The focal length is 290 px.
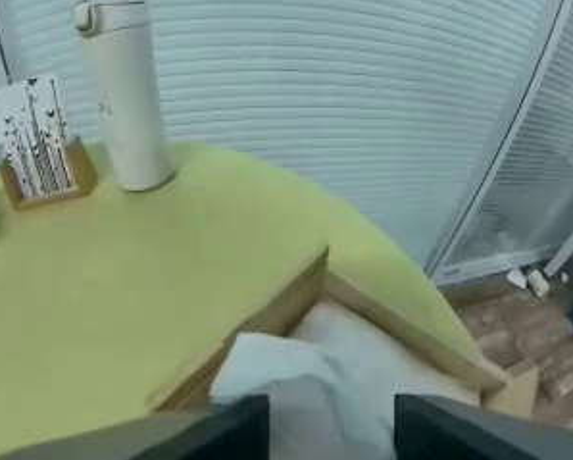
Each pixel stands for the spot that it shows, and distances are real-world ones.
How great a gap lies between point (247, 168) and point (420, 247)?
27.25 inches

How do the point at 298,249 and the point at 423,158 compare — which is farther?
the point at 423,158

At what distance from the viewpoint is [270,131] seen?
1.746ft

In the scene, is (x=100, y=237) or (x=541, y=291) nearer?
(x=100, y=237)

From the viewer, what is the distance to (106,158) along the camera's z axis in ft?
1.162

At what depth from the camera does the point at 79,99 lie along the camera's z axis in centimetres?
41.8

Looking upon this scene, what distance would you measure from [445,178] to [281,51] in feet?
1.630

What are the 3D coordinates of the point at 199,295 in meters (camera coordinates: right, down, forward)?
(-0.069, 0.050, 0.221)

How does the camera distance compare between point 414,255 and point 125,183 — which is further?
point 414,255

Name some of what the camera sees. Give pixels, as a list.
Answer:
- white tissue [306, 399]

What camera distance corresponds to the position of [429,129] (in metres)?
0.573

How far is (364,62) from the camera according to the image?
18.42 inches

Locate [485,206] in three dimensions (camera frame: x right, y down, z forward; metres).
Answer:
(0.600, -0.082, 0.758)

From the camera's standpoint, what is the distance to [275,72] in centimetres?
46.4

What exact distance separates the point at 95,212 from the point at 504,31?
74.8cm

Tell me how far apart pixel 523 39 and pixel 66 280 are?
2.759 feet

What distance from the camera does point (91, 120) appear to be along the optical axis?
17.53 inches

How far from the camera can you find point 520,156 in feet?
2.110
